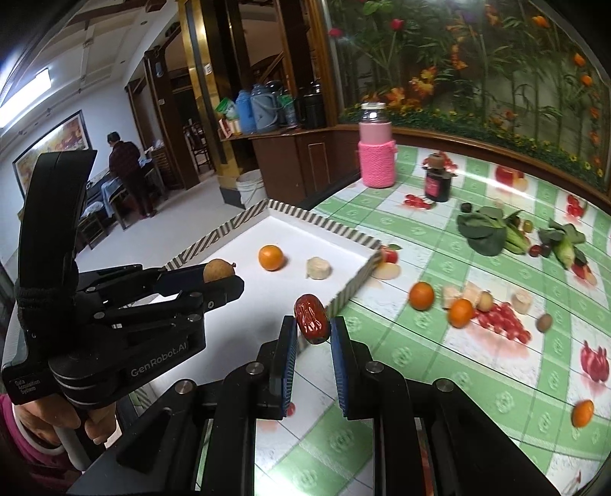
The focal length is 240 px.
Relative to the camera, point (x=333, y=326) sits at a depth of 11 cm.
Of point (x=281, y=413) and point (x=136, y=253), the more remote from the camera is point (x=136, y=253).
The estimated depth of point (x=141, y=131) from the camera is 310 cm.
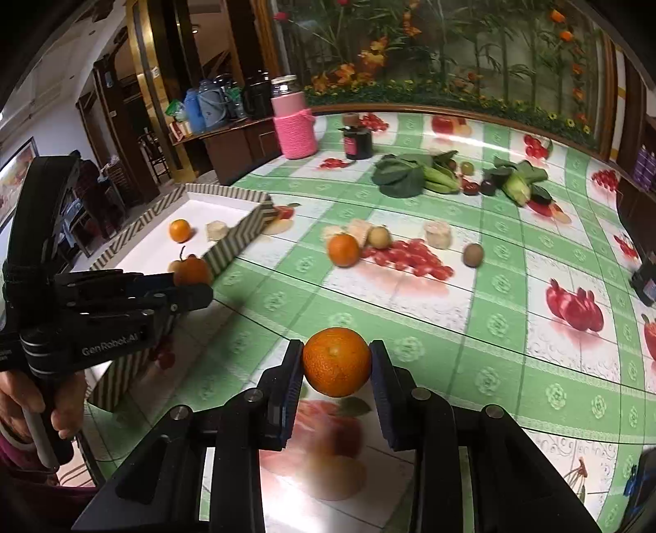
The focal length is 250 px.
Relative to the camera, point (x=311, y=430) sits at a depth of 15 cm.
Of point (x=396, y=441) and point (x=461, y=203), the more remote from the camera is point (x=461, y=203).
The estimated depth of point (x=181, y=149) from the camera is 160 cm.
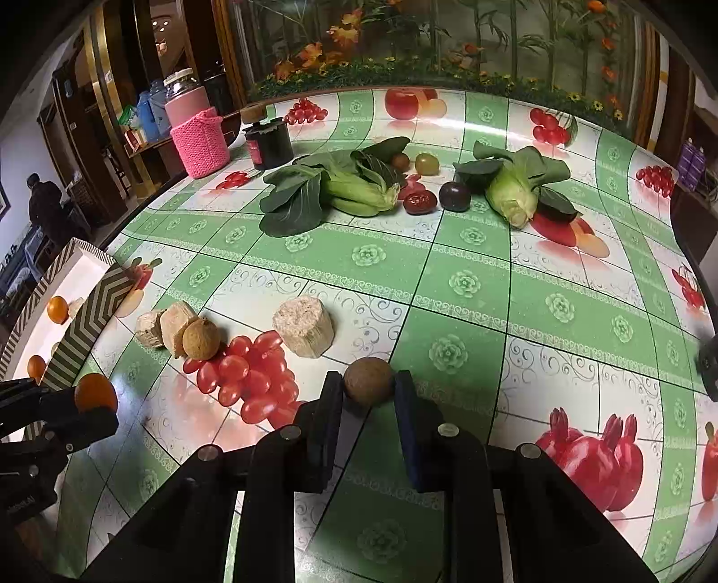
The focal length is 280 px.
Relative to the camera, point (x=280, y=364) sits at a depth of 14 cm.
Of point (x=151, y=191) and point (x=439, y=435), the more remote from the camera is point (x=151, y=191).
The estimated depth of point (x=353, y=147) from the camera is 33 cm.
